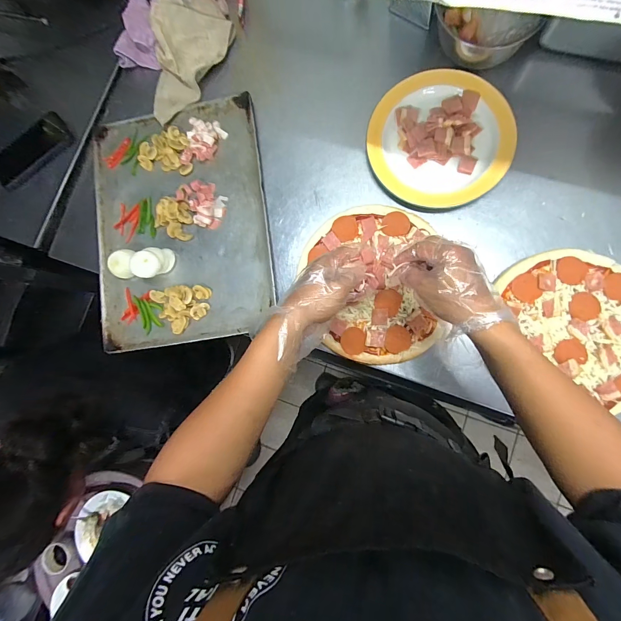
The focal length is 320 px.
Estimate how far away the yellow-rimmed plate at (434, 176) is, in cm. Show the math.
Edge pixels: (365, 141), (517, 141)
Actual size ~ 26.1 cm
Size in pixels = 517 - 365 = 152 px
Depth = focal length * actual size / size in pixels = 320 * 26.1 / 152 = 54.9 cm
